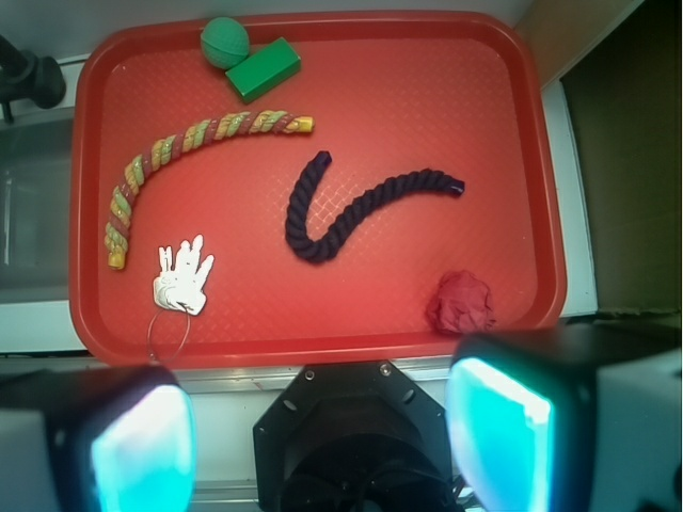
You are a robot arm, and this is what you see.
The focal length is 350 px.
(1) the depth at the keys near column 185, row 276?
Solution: The keys near column 185, row 276 sits about 29.8 cm away.
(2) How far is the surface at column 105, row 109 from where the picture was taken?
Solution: 31.1 cm.
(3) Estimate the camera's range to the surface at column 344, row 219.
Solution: Depth: 30.0 cm.
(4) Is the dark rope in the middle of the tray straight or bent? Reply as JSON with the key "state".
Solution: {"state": "bent"}
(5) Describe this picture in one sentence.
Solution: A red tray seen from above holds two ropes, a green ball, a green block, a white bunch of items on a ring and a reddish lump, with parts of a gripper at the bottom edge.
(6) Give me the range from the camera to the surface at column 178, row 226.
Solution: Close to 30.3 cm.
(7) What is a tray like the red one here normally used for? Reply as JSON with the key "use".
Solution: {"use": "carrying food and drinks"}
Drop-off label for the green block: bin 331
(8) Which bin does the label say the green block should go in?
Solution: Bin 331
